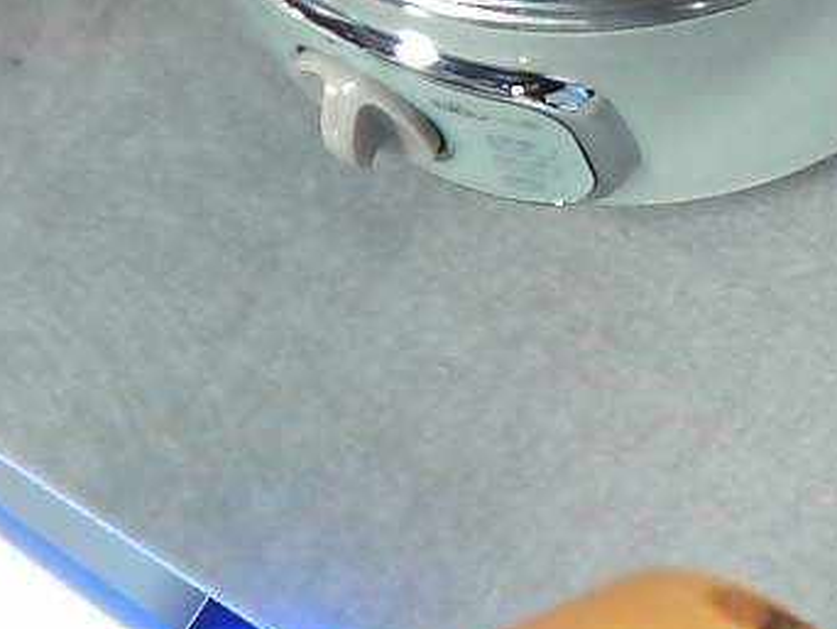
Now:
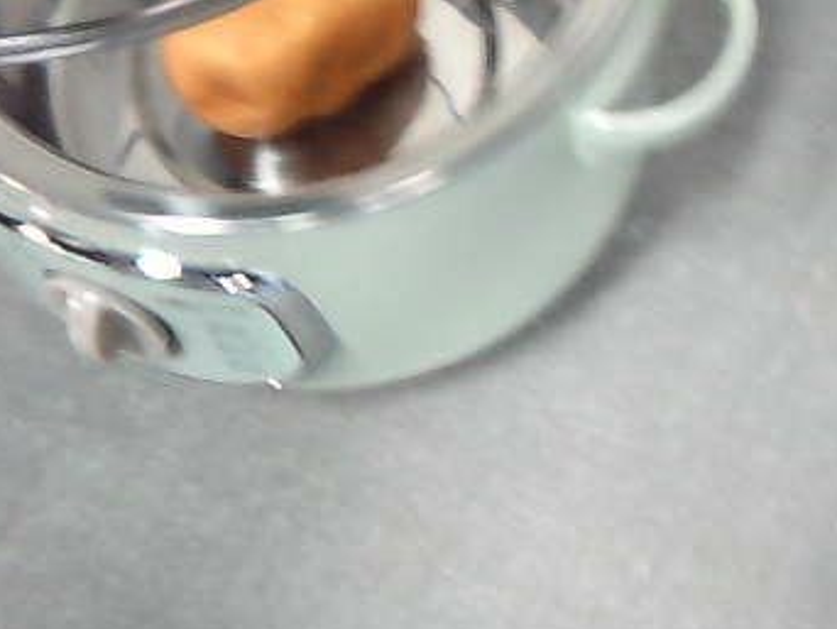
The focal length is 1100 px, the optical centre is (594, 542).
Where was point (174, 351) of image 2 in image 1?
[443, 156]
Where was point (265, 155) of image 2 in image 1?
out of view
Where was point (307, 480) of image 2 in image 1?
[571, 307]
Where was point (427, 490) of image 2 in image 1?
[711, 335]
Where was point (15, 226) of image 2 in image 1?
out of view
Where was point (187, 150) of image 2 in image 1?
out of view
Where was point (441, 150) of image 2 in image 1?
out of view
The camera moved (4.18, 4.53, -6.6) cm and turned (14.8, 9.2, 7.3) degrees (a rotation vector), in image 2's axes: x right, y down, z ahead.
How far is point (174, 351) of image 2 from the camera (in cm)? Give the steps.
Match in image 1: (443, 156)
Lens distortion: small
Corrected for the turn = (443, 156) rotated by (-14.8, -9.2, -7.3) degrees = (240, 479)
Shift in y = 479 - 351 = 128 px
Pixels from centre = 479 - 542 = -63 px
Depth = (focal length · move down - pixels from centre · move ahead) / shift = (1100 · 4.53 - (-63) · (-6.6)) / 128 = (4983 - 415.8) / 128 = 4567.2 / 128 = 35.7 cm
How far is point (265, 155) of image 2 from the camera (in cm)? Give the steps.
Match in image 1: out of view, so can't triangulate
Depth ≈ 39.1 cm
